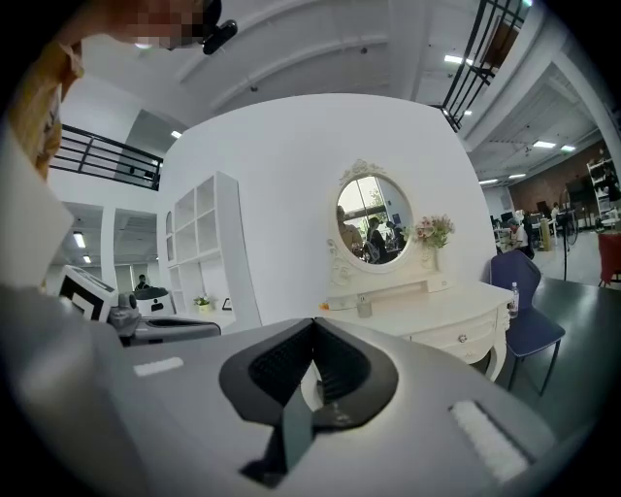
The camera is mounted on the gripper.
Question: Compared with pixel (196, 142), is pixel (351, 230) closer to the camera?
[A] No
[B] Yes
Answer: B

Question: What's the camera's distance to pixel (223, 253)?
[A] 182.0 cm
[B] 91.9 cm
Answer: B

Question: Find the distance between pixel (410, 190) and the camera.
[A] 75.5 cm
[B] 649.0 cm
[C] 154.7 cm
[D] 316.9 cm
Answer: A

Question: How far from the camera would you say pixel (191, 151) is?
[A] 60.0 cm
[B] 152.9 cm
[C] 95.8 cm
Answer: B

